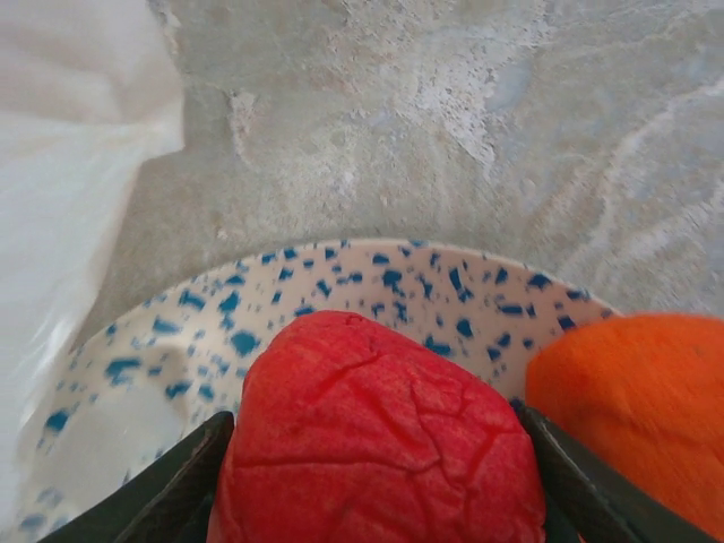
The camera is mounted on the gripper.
Distance from camera: which is greater, pixel x=277, y=485 or pixel x=325, y=122?
a. pixel x=325, y=122 b. pixel x=277, y=485
Answer: a.
Less than 3 centimetres from the camera: is that where pixel x=341, y=523 is?
a. No b. Yes
Answer: a.
Pick the nearer of pixel x=118, y=164 and pixel x=503, y=493.
a. pixel x=503, y=493 b. pixel x=118, y=164
Answer: a.
Camera-to-pixel x=249, y=49 range?
a. 30 centimetres b. 15 centimetres
Answer: b.
